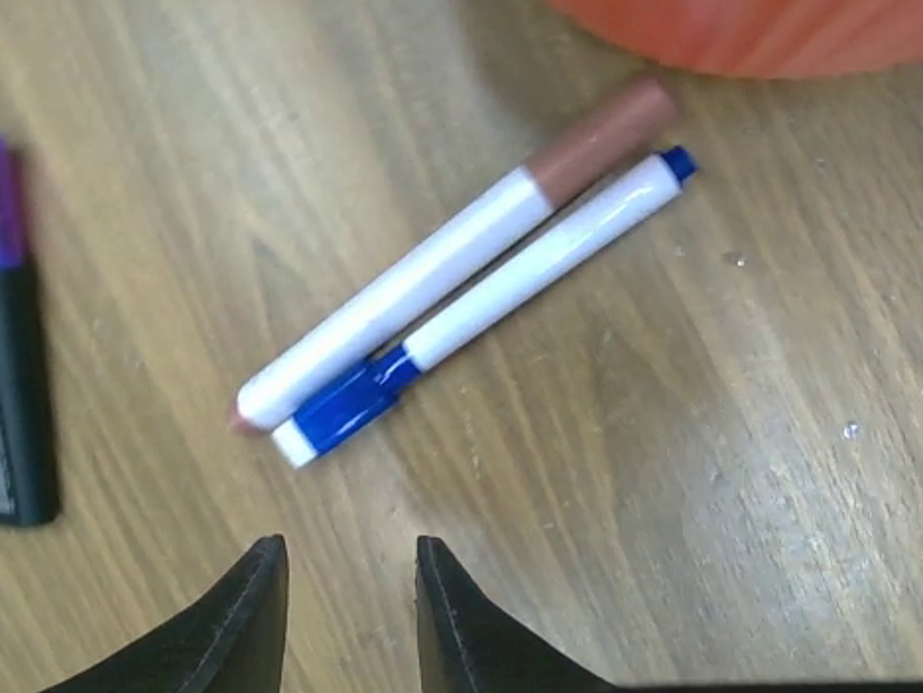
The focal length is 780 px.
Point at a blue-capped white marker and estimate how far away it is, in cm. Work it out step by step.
Pixel: (365, 390)
Edge pixels: (281, 451), (691, 159)
Span in pixels = √((691 - 281)² + (451 - 159)²) = 503 px
Actual span ≈ 11.2 cm
Depth = focal length · actual span / span in pixels = 780 · 11.2 / 503 = 17.4 cm
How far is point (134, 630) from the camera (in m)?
0.231
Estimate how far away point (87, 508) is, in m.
0.225
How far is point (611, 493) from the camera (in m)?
0.184
